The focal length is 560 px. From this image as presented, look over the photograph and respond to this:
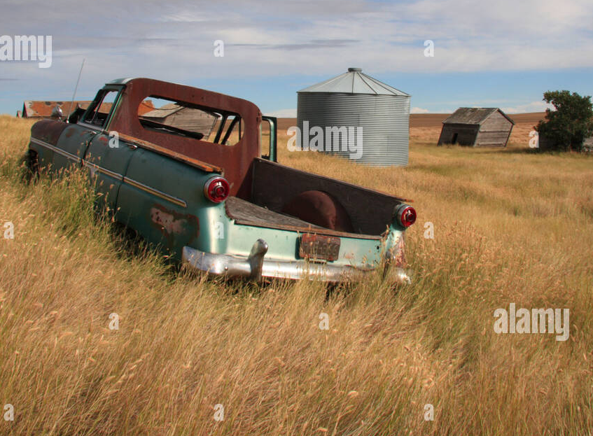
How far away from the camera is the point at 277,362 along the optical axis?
3.51m

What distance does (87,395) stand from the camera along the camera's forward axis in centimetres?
280

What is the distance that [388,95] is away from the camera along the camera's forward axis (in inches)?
1070

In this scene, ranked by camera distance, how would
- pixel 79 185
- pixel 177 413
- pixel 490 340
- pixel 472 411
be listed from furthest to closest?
pixel 79 185
pixel 490 340
pixel 472 411
pixel 177 413

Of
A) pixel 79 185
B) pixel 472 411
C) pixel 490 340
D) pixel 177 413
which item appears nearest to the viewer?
pixel 177 413

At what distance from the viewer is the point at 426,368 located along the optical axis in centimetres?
361

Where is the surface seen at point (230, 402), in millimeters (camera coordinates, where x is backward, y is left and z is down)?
(-2905, 325, 915)

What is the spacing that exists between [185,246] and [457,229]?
148 inches

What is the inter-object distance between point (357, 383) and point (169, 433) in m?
1.19

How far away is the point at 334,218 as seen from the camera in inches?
231

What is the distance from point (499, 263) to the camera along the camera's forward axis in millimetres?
6126

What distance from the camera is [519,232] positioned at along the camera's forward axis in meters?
9.65

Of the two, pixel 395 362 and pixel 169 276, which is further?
pixel 169 276

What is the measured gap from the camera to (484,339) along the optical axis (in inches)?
182

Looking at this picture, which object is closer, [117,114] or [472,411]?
[472,411]

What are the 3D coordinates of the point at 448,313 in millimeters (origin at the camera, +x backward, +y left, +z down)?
(-5105, -1384, 860)

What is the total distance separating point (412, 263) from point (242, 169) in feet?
7.89

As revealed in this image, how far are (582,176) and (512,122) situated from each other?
24.0 m

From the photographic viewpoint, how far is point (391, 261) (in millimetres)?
5183

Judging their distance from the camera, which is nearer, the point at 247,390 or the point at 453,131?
the point at 247,390

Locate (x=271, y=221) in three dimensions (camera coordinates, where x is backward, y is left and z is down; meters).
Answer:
(-5.80, 0.25, 0.03)

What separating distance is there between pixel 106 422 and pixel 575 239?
29.1 ft

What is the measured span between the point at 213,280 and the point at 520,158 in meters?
32.8
